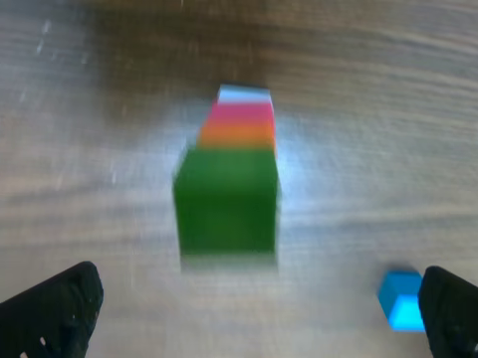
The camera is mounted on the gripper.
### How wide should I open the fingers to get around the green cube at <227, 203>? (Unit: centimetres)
About 2.5cm across.

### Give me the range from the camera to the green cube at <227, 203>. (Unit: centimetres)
8.2cm.

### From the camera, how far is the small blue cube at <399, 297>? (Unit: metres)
Looks like 0.211m.

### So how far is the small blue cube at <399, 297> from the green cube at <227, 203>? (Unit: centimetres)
It comes to 17.7cm.

